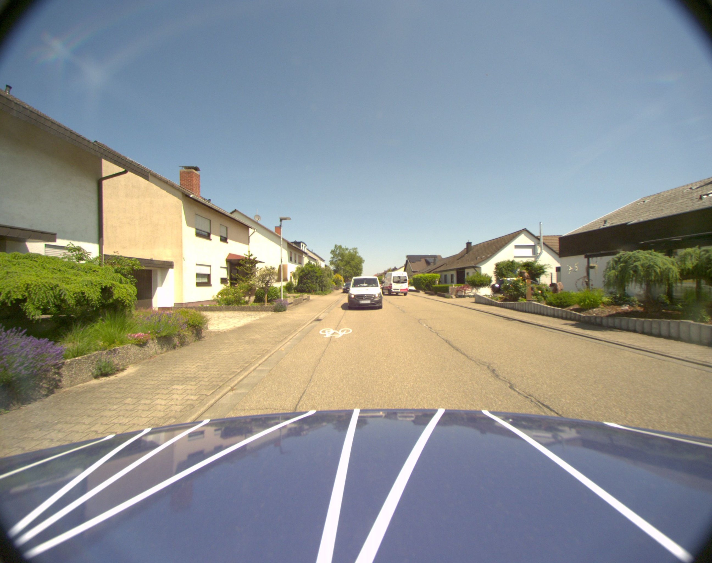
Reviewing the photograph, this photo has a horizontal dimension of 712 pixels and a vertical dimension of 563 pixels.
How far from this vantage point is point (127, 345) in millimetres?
4529

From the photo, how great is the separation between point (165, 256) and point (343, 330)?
35.3 feet

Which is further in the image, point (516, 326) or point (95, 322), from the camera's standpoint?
point (516, 326)

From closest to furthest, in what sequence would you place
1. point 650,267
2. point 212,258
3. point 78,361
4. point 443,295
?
point 78,361, point 650,267, point 212,258, point 443,295

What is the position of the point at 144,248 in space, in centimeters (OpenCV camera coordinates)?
(-1090, -185, 1283)

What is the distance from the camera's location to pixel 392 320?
10327mm

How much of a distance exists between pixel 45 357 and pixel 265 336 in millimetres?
4426

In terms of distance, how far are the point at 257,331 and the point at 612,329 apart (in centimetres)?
1124

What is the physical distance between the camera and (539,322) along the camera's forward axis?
31.9ft

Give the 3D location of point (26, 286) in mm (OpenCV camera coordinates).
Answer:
(-5514, 29, 4161)

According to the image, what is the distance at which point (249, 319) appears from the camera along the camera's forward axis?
10.8 m

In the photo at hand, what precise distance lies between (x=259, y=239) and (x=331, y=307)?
19.8 meters

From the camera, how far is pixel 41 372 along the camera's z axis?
10.3 feet

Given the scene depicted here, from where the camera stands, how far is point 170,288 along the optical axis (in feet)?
41.8

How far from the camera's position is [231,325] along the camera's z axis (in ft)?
30.9

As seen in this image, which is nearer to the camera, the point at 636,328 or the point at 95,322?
the point at 95,322

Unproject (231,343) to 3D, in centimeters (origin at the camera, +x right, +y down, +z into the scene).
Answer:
(-338, 159, 674)

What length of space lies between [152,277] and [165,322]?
8.78 meters

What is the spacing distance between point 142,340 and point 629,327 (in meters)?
12.4

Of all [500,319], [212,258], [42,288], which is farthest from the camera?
[212,258]

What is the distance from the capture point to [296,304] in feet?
52.3

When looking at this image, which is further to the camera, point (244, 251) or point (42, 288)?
point (244, 251)

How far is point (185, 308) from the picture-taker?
12875 millimetres
